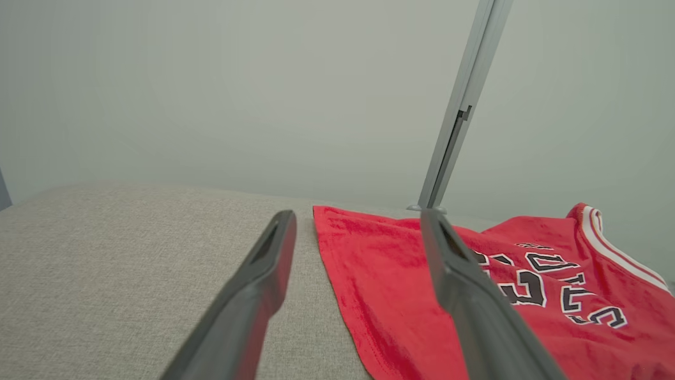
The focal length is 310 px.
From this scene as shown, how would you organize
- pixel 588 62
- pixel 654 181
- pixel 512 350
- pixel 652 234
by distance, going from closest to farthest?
pixel 512 350 → pixel 588 62 → pixel 654 181 → pixel 652 234

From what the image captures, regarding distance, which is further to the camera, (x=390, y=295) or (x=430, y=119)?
(x=430, y=119)

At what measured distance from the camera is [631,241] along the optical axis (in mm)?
862

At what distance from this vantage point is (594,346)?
21.7 centimetres

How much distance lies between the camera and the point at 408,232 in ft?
1.091

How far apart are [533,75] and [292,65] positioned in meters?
0.522

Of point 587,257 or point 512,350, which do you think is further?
point 587,257

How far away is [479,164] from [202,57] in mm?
647

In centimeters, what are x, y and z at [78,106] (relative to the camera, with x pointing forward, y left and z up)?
(64.6, 50.7, 16.3)

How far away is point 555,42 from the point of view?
2.060ft

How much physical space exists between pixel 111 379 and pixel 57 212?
0.246m

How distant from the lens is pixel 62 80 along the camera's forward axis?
62.3cm

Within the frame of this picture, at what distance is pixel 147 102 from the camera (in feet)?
2.128

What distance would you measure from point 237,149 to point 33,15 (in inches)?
16.25

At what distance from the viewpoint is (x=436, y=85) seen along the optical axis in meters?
0.657

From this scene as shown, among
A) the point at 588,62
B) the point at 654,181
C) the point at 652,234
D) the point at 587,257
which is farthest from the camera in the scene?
the point at 652,234

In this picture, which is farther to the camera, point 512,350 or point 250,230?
point 250,230

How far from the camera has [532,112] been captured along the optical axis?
0.693m

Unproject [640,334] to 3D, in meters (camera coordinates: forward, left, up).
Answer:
(0.257, -0.284, -0.136)

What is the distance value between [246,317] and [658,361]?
0.320 metres

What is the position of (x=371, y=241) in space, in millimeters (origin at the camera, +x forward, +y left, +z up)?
(333, -37, -55)

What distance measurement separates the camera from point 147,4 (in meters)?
0.575

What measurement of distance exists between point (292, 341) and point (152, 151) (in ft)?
2.013
